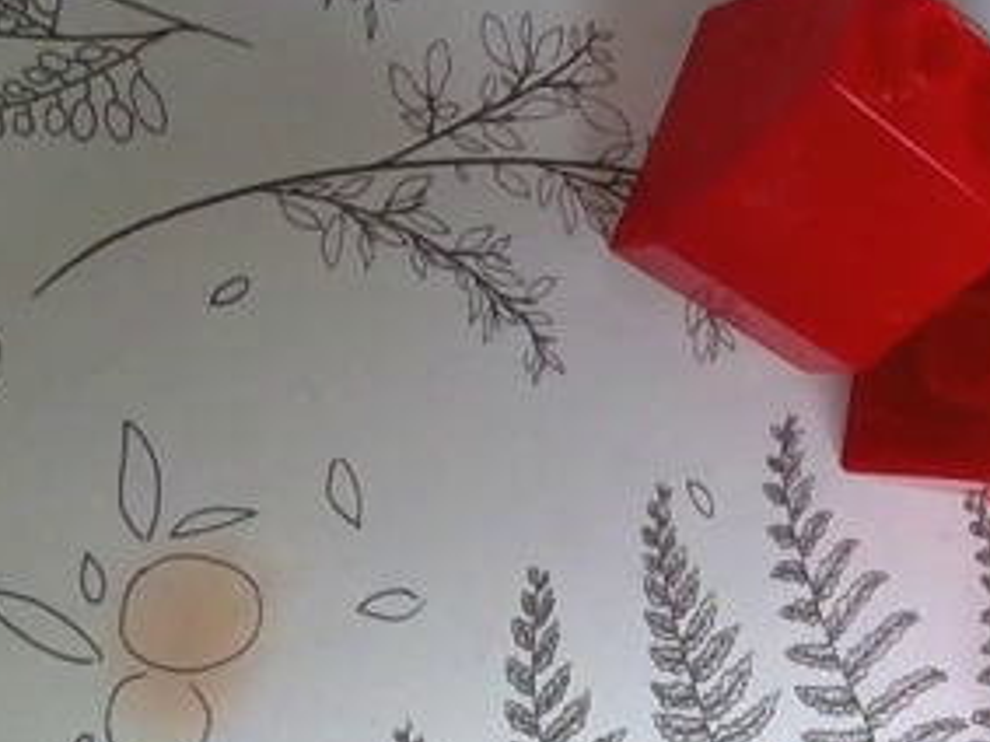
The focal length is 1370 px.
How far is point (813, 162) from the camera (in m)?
0.136
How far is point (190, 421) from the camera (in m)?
0.124
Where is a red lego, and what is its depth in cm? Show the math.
Location: (848, 155)
Opposite edges: (733, 324), (946, 4)
Apparent size = √((946 - 733)² + (324 - 4)²) = 384 px
True size ≈ 4.1 cm
Distance = focal length × true size / apparent size = 1370 × 4.1 / 384 = 14.6 cm
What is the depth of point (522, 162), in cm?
14.3
